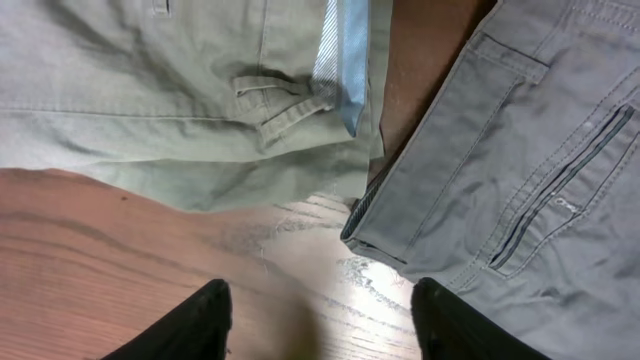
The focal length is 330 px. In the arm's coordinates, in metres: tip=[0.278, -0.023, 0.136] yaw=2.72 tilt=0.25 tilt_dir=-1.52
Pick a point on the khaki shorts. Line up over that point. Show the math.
Khaki shorts: pixel (150, 90)
Spot straight below the gripper: (341, 194)
Offset right in the picture ≈ -0.116 m
Offset up in the picture ≈ 0.062 m
Picture right, in the arm's axes = (cos(yaw), sin(yaw)) = (cos(2.72), sin(2.72)) = (-0.912, 0.409)
Picture up, in the arm's axes = (-sin(yaw), cos(yaw)) = (-0.409, -0.912)
Move = offset right × picture right + offset up × picture up = -0.116 × (-0.912, 0.409) + 0.062 × (-0.409, -0.912) = (0.080, -0.104) m
New position = tip + move = (0.278, -0.023) + (0.080, -0.104) = (0.358, -0.127) m
Distance to move = √(0.080² + (-0.104)²) = 0.131 m
Lined up to begin with (within 0.02 m)? 0.131 ≥ 0.02, so no
